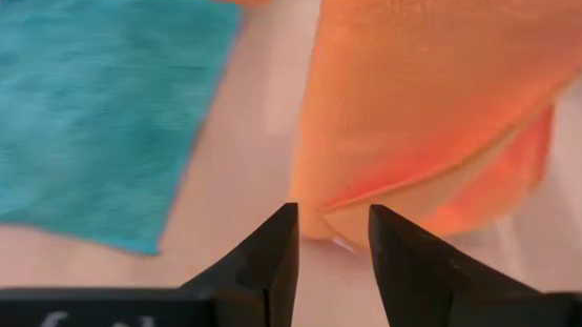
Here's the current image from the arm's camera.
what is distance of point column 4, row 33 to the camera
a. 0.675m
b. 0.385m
b.
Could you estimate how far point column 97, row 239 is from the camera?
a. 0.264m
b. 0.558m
a.
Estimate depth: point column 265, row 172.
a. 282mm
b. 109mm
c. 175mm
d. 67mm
a.
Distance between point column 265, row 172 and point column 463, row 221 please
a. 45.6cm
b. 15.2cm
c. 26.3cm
b.
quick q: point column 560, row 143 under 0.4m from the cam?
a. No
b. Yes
b.
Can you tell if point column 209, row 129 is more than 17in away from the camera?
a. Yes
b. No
b.
